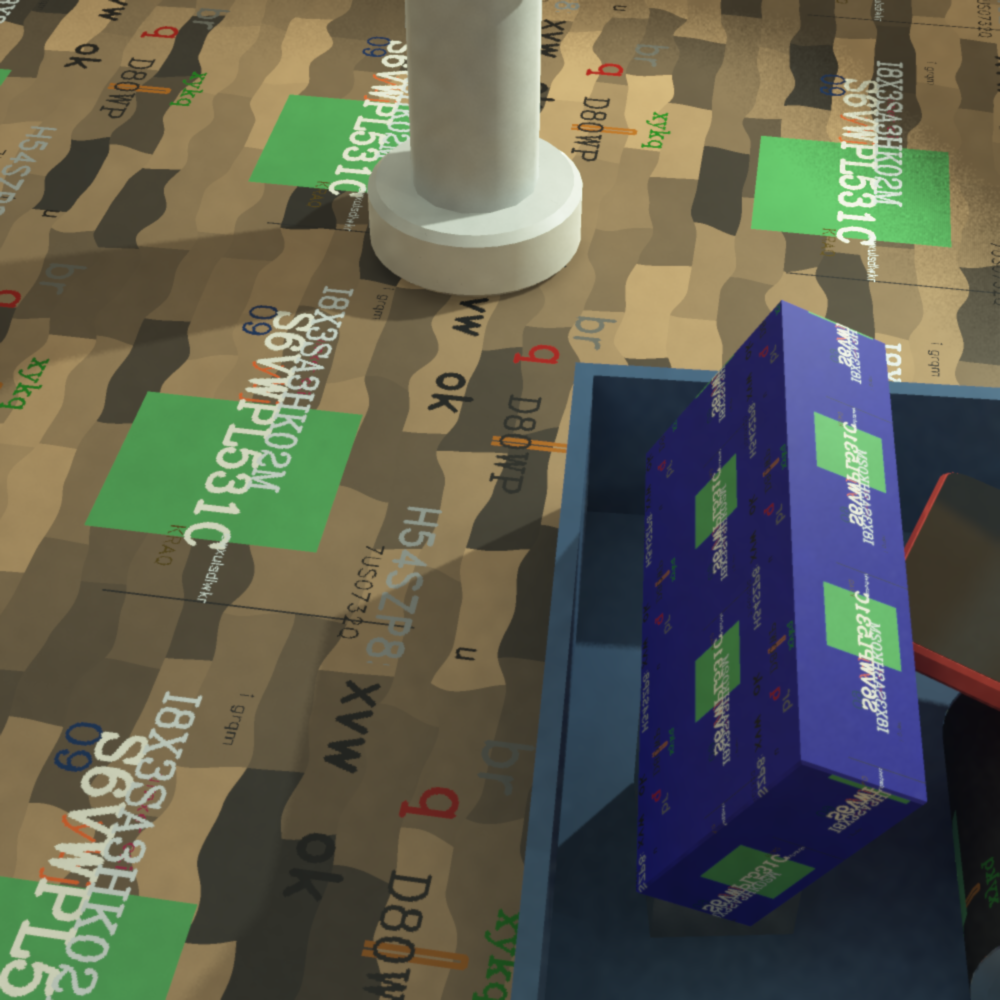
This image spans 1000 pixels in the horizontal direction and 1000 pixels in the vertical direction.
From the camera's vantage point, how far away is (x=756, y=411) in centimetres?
57.1

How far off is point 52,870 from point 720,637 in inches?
9.73

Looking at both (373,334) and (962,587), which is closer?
(962,587)

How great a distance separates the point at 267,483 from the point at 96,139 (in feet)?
0.955

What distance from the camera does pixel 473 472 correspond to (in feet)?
2.514

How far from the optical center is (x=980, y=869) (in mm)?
554

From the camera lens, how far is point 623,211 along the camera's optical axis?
0.908 metres

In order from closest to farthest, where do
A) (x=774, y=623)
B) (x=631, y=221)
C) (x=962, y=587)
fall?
(x=774, y=623) < (x=962, y=587) < (x=631, y=221)

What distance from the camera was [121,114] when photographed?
974 millimetres

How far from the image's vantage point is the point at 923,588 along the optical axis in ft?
1.876

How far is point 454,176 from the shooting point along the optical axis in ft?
2.731

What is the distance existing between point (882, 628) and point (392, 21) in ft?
2.101

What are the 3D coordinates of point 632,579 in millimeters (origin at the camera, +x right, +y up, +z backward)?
(52, -31, -716)

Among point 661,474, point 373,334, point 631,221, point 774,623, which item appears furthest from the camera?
point 631,221

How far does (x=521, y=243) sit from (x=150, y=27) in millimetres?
333

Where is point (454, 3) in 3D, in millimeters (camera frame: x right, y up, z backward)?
(-19, 211, -773)

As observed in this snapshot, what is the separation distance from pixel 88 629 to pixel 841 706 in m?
0.327

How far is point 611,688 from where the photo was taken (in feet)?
2.214

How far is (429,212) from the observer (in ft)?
2.773

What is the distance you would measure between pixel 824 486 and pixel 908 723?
7.9 centimetres

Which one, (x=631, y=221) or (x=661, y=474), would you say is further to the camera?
(x=631, y=221)

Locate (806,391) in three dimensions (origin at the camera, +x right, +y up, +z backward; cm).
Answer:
(9.5, 3.4, -56.2)

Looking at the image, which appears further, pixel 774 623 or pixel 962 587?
pixel 962 587
